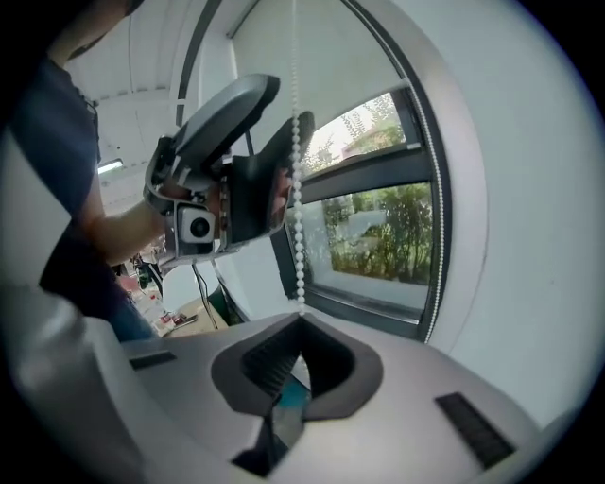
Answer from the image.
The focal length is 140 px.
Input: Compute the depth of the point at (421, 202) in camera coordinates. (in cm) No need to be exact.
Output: 43
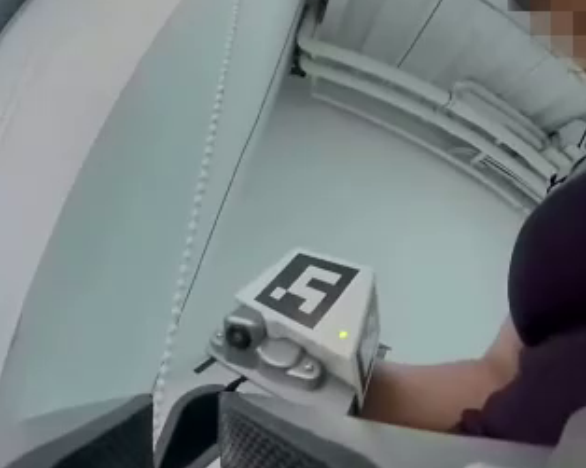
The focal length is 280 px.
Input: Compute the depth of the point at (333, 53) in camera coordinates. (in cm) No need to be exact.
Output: 166
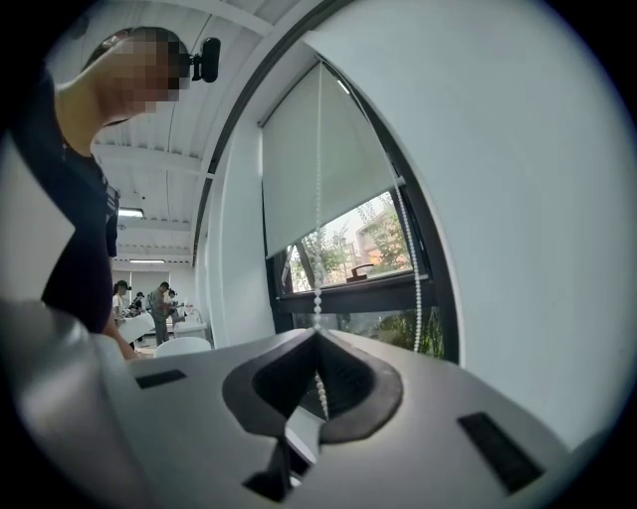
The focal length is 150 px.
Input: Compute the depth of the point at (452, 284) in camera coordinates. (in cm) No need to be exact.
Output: 25
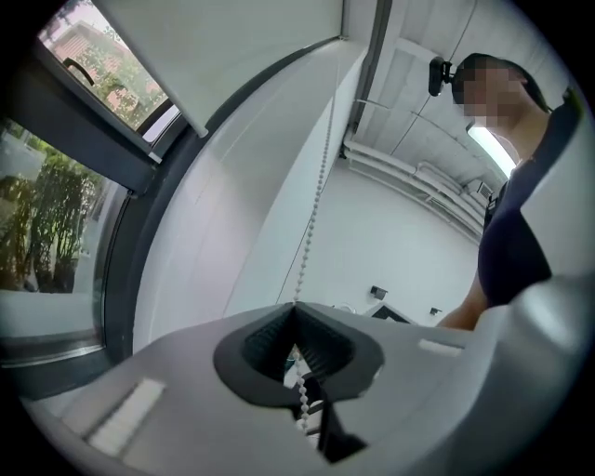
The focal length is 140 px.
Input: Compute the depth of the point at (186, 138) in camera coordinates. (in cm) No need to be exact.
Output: 23
